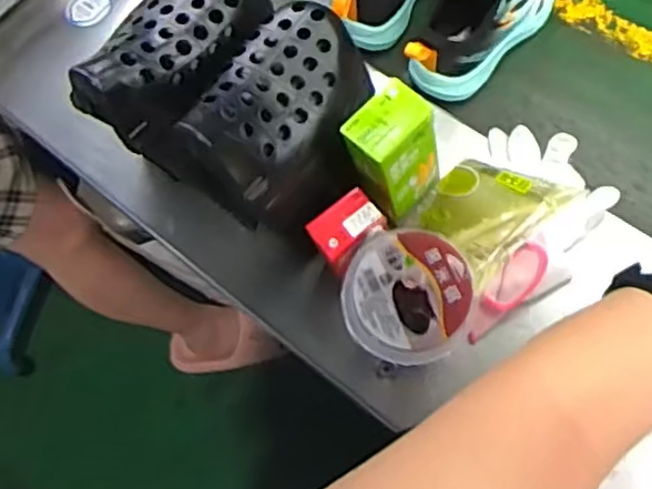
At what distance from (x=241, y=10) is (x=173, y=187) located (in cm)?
17.9

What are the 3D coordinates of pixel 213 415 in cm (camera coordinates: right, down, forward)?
(-19.0, 28.8, 129.7)

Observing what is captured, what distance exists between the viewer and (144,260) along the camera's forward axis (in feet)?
3.515

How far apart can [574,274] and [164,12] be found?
369 millimetres

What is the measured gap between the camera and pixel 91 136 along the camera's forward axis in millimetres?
654

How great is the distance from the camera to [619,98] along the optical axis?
60.0 cm

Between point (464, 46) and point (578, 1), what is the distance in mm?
148

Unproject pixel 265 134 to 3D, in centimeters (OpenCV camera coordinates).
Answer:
(-3.9, -7.5, 46.0)

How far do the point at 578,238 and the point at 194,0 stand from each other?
0.342 meters

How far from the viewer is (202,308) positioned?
3.835ft

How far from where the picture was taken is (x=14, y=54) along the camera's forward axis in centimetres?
70.1

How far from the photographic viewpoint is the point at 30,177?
0.927 m

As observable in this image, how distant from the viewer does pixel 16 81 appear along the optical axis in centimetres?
70.2

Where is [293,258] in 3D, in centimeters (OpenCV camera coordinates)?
(-2.5, 0.8, 58.5)

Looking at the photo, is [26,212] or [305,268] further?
[26,212]

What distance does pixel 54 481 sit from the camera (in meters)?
1.310

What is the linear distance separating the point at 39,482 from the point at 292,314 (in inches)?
35.93

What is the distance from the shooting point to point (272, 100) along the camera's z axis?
0.468 metres

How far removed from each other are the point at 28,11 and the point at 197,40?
307 millimetres
